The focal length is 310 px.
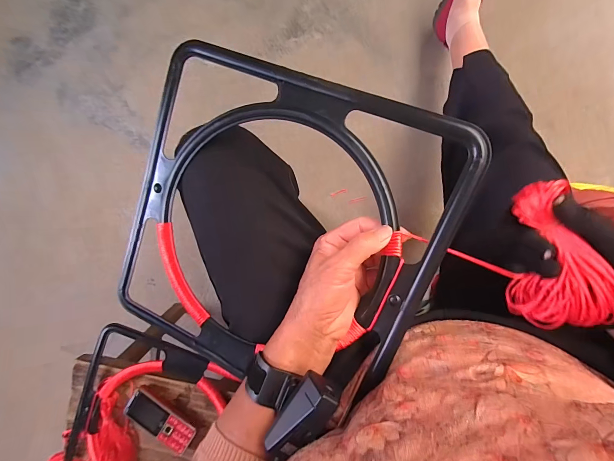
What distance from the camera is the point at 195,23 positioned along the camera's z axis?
870 mm

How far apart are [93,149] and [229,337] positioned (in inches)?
34.77

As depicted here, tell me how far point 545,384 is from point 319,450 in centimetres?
17.8

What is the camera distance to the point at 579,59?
2.430 ft

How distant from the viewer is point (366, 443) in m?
0.207

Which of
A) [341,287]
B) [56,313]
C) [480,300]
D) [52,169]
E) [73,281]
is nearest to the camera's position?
[341,287]

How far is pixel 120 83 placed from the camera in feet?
3.045

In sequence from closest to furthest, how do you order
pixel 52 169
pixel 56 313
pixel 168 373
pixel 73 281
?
pixel 168 373 → pixel 52 169 → pixel 73 281 → pixel 56 313

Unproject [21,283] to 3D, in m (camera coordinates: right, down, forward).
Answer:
(-1.339, 0.249, 1.442)

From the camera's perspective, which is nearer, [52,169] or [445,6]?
[445,6]

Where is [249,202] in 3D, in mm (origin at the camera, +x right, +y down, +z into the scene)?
(-67, -33, 359)

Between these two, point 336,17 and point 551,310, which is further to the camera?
point 336,17

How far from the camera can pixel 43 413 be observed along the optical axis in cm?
145.2

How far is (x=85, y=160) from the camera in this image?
93.4cm

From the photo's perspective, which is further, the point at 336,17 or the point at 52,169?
the point at 52,169

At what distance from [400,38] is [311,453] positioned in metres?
0.901

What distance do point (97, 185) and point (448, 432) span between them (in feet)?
3.629

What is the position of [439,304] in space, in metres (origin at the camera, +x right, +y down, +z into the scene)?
(0.184, 0.102, 0.424)

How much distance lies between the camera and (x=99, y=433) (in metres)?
0.558

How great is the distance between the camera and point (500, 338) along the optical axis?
0.277 metres

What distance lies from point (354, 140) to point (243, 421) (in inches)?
10.89

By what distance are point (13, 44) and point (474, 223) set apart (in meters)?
1.368

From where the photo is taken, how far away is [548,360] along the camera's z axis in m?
0.252
